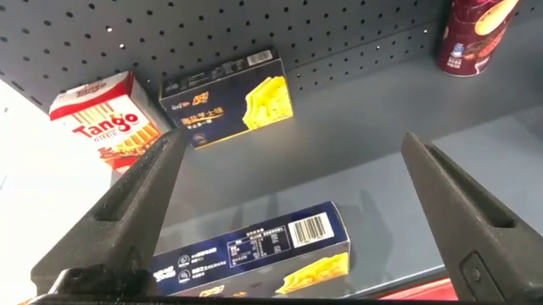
Compare the depth of the spot at (190, 280) and the spot at (526, 127); which is closer to the camera? Reply in plain English. -> That's the spot at (190, 280).
Compute the norm of the vector from the spot at (260, 152) to the spot at (387, 139). Answer in cm. Roughly is fine. Reply in plain English. -> I'd say 17 centimetres.
camera to the spot at (343, 183) distance pls
Answer in cm. Roughly is fine. Reply in plain English. -> Depth: 35 centimetres.
Can you tell how far the spot at (366, 197) is from the camera, in cm? Roughly is fine. Reply in plain English. -> Roughly 34 centimetres.
How far is the spot at (387, 139) from where the picture was taken, in cm? Roughly is fine. Reply in plain English. -> It's roughly 38 centimetres from the lens.
Along the viewing direction, how far away is the spot at (260, 152), in cm? Roughly is fine. Reply in plain English. -> 41 centimetres from the camera.
Is it more than 25 centimetres from the camera to the spot at (284, 36)? Yes or no? -> yes
What's the spatial distance between the spot at (366, 197) and the spot at (526, 127), in cm? Roughly is fine. Reply in plain English. -> Close to 22 centimetres.
